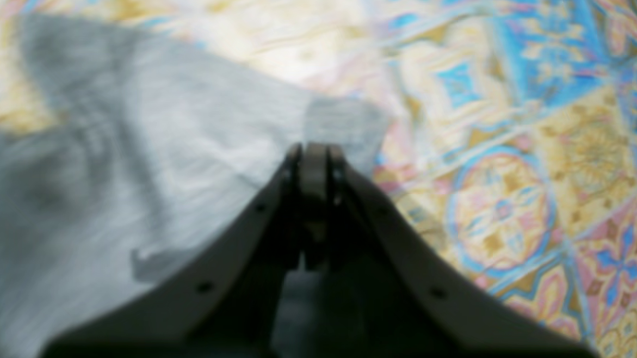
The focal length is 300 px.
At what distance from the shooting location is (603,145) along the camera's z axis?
228mm

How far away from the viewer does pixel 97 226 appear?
0.478 feet

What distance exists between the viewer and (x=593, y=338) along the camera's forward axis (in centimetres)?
22.8

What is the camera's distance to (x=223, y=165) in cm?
16.1

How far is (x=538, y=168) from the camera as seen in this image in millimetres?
213

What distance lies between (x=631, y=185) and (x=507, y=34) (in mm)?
165

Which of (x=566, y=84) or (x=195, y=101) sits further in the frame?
(x=566, y=84)

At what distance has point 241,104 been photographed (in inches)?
6.40

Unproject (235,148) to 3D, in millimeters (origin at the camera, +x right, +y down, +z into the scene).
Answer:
(-45, -17, 162)

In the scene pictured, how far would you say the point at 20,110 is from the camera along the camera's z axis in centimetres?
13.8

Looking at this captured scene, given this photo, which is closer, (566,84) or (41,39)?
(41,39)

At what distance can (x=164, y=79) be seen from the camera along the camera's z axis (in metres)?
0.153

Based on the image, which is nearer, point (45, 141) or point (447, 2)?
point (45, 141)

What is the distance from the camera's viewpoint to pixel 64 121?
14.2 centimetres

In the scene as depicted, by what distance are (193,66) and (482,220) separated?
20.2 cm

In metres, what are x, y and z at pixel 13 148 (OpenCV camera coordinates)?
(-0.142, -0.014, 0.137)

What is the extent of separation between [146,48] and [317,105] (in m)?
0.093

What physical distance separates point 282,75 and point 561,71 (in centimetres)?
20.6

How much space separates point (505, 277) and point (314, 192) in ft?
0.606

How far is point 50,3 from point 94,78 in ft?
0.128

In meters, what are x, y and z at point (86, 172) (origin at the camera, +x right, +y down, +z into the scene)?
(-0.113, -0.003, 0.145)
